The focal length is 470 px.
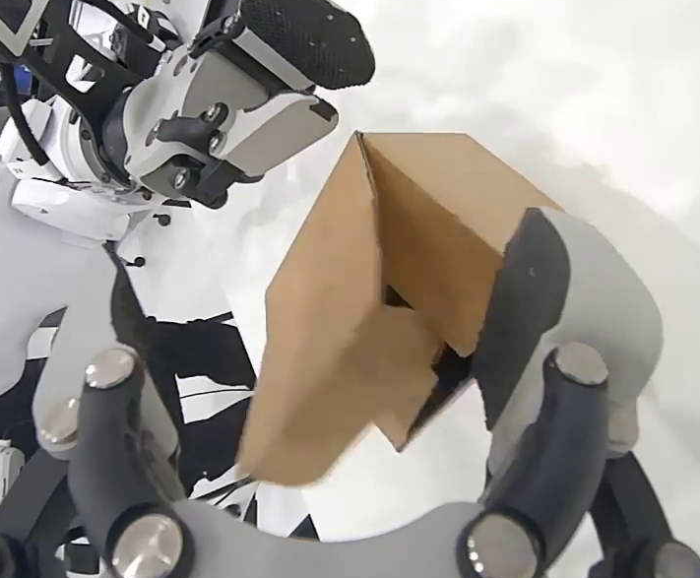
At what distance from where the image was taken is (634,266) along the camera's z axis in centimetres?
18.2

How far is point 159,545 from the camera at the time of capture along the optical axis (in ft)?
0.194

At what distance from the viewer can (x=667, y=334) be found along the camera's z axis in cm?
17.6

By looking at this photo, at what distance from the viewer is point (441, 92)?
253mm

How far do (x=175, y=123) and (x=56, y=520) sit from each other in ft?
0.538

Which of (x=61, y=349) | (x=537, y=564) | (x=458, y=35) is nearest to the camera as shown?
(x=537, y=564)

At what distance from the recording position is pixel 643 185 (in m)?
0.177

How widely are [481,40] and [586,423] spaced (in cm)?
21.5

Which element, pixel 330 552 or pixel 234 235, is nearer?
pixel 330 552

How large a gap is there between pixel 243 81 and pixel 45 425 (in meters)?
0.170

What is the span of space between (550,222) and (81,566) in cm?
114.4

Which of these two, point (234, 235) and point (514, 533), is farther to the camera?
point (234, 235)

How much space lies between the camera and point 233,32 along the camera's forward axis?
0.186 m

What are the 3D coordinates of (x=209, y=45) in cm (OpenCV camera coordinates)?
(-6.5, -10.5, 19.6)

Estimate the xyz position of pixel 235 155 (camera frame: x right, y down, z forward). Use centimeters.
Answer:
(-5.2, -5.5, 19.9)

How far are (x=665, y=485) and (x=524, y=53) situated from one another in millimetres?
184

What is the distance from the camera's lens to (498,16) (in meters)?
0.221

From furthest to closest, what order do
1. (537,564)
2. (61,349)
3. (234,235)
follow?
1. (234,235)
2. (61,349)
3. (537,564)

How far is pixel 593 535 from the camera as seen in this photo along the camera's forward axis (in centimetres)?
20.2

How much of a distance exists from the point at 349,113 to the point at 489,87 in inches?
4.63

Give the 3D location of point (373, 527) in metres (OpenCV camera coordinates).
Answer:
(0.011, 0.140, 0.305)

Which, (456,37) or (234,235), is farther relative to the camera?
(234,235)

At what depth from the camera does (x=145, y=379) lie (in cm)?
8.4
